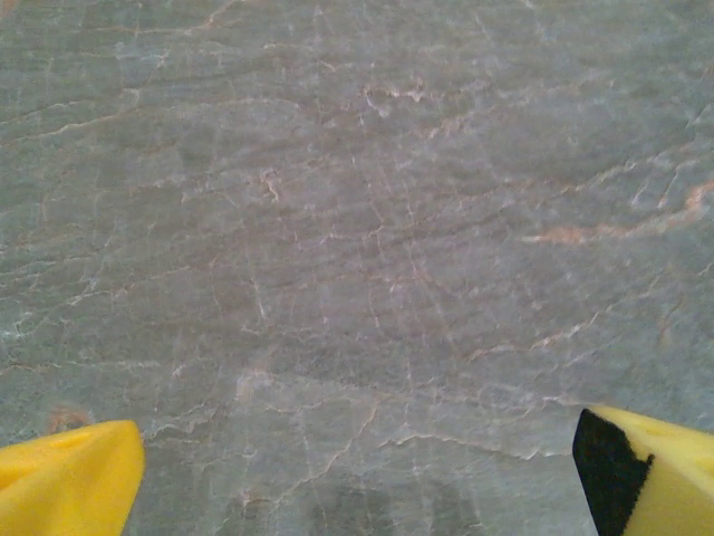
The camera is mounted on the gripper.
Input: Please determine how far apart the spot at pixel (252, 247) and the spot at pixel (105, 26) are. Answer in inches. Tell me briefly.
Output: Roughly 8.8 inches.
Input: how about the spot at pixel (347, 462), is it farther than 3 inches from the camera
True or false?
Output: true
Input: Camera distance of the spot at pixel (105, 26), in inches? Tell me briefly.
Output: Roughly 12.1 inches.
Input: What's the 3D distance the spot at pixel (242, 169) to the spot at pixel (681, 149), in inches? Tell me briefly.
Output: Just about 9.8 inches.
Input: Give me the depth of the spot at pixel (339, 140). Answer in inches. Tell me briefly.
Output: Roughly 9.9 inches.
